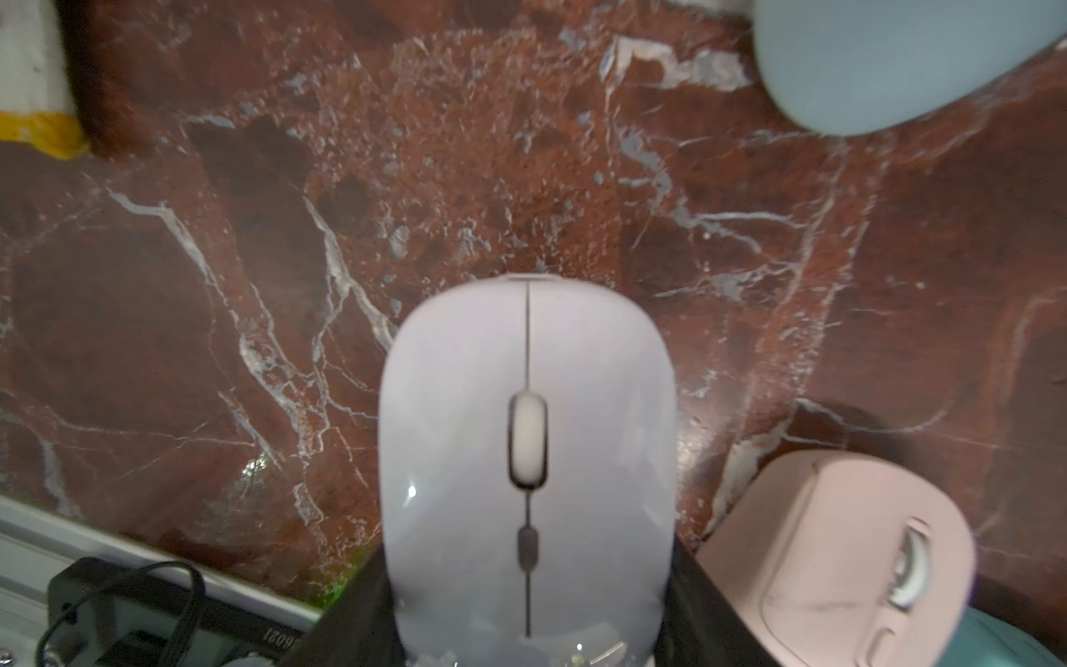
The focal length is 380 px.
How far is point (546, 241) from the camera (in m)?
0.109
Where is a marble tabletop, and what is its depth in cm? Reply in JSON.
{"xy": [231, 288], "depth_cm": 12.0}
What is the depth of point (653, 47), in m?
0.095
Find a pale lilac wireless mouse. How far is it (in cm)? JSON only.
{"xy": [529, 462], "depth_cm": 6.3}
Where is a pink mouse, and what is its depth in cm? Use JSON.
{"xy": [837, 548], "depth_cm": 9.8}
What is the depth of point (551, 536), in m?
0.065
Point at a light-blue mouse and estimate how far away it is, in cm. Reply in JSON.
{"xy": [895, 57], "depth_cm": 7.1}
